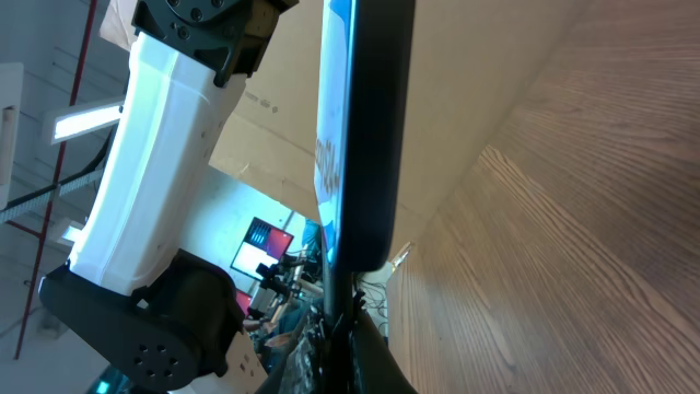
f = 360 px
Give me the depth of pixel (x=276, y=216). Roughly is fine.
3861 mm
Depth to pixel (x=19, y=45), please. Roughly is fine.
2779 mm
Which is more close to camera, pixel (x=168, y=216) or pixel (x=230, y=51)?
pixel (x=230, y=51)
Estimate the camera's range to pixel (x=65, y=73). Roughly is fine.
3116 mm
What's the distance to pixel (x=199, y=159) from the camera position? Roughly is fine.
239 mm
Compute the norm of the vector from pixel (x=199, y=159) to pixel (x=19, y=45). Roughly is fine.
3735 mm
Could you estimate how far pixel (x=358, y=325) is from the camera? Roughly is fine.
78 mm
need distance pixel (x=276, y=216) to pixel (x=168, y=216)
Roughly is fine.
3680 mm
